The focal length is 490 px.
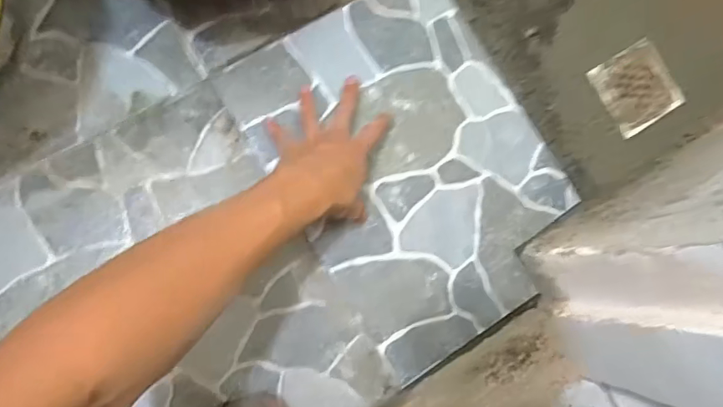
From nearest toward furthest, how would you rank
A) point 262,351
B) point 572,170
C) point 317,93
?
point 262,351 → point 317,93 → point 572,170

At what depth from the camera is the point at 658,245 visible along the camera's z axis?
39.0cm

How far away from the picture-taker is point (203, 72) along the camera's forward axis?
21.53 inches

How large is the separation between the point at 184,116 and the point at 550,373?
1.624 feet

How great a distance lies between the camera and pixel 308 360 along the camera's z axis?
20.19 inches

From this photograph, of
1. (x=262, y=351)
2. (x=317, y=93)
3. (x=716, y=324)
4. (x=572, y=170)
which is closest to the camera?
(x=716, y=324)

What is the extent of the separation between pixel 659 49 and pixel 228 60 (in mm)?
555

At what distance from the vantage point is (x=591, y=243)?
1.564 ft

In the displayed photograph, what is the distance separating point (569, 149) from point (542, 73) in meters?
0.10

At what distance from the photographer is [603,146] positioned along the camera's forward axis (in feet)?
2.11

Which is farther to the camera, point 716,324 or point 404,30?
point 404,30

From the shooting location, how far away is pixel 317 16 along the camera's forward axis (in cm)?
57.9

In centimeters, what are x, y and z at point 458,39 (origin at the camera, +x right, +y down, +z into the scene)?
(11.6, -19.6, 60.6)

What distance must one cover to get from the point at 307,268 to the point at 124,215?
0.661 ft

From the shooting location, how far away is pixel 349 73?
0.57m

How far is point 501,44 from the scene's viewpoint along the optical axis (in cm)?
63.3

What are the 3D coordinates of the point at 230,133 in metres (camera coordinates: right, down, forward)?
(-0.147, -0.077, 0.542)

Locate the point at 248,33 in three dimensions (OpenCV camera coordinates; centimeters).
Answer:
(-13.0, -19.3, 56.5)

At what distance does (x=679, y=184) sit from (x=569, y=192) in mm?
127

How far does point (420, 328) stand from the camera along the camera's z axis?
1.770 ft

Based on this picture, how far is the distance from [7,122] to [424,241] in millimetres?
458

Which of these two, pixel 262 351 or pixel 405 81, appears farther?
pixel 405 81
